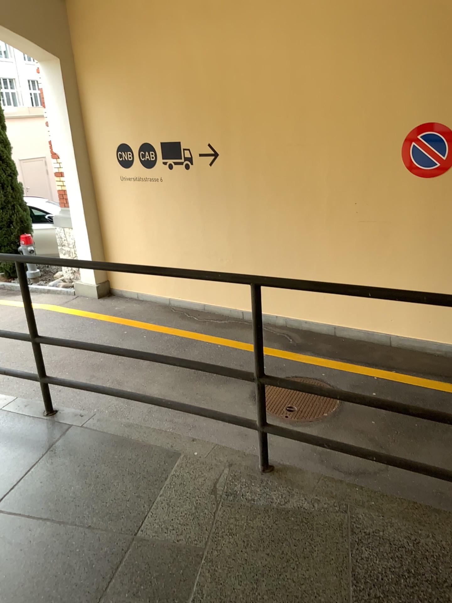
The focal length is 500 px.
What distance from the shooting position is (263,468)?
7.54 feet

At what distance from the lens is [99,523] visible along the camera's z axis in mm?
2055

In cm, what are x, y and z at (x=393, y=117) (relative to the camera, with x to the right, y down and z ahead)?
(163, -172, 487)

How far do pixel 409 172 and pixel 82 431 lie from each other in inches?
151

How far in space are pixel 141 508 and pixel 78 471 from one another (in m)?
0.43

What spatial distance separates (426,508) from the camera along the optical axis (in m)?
2.04

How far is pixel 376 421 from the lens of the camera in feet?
13.1

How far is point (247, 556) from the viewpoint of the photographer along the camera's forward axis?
186 centimetres

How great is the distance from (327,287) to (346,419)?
2426 mm

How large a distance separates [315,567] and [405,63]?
4375 mm

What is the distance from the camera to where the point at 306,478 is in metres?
2.23

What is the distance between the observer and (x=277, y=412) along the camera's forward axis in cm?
436

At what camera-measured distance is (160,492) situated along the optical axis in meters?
2.21

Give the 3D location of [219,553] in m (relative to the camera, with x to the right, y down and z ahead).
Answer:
(-0.02, 0.97, 1.88)

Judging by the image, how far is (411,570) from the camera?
176 centimetres

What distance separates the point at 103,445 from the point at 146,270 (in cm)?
96

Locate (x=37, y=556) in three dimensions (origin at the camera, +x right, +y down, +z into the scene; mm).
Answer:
(-718, 1000, 1920)
